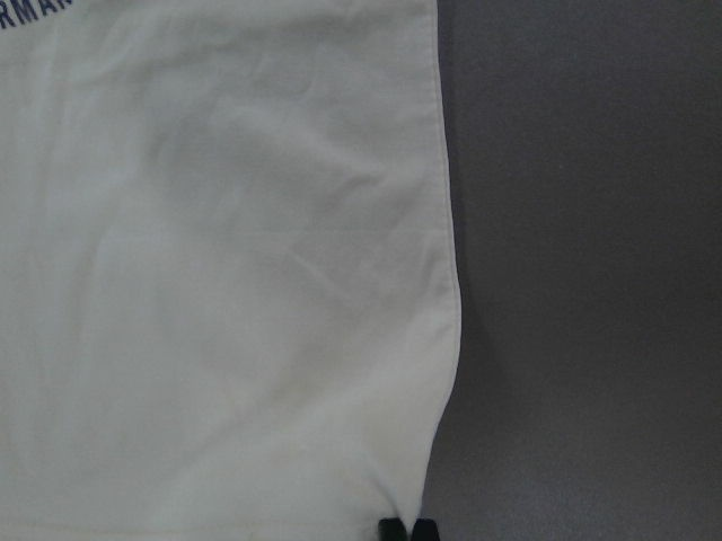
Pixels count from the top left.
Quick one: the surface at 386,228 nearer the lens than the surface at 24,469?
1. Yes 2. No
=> 1
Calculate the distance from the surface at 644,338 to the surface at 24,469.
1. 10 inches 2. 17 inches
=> 1
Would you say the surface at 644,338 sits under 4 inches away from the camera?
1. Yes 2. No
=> 2
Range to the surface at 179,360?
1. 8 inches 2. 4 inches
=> 1
